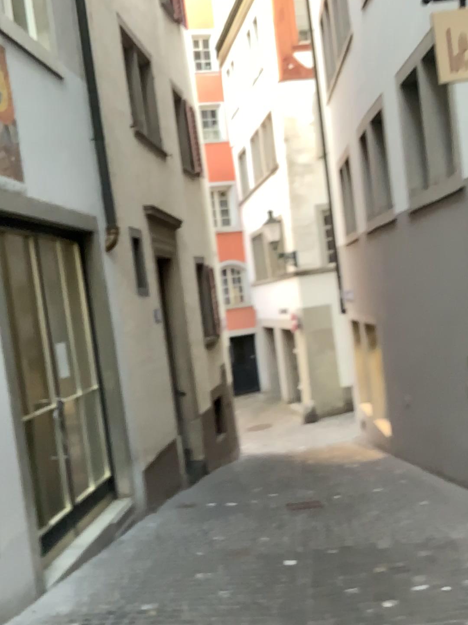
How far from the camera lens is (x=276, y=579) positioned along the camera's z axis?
13.8ft

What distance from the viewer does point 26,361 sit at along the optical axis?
4717 mm

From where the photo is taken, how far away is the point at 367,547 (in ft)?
15.4

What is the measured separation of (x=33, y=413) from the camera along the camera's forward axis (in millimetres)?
4627

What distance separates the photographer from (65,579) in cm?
461

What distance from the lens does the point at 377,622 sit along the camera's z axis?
3.36 metres

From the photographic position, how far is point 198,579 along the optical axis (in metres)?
4.33

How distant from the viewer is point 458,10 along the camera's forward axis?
4046mm
